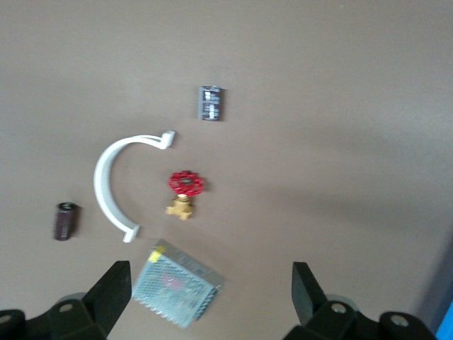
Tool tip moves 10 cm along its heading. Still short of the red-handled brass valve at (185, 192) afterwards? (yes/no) Yes.
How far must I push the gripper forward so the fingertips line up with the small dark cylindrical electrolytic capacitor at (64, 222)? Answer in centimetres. Approximately 30 cm.
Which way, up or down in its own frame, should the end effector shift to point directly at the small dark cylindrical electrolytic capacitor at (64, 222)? Down.
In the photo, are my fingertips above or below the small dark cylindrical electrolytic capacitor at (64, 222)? Below.
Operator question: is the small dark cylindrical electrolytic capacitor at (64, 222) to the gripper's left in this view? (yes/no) Yes.
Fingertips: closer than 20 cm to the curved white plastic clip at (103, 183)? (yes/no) No.
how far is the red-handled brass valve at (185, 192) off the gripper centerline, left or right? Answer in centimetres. Left: 5 cm.
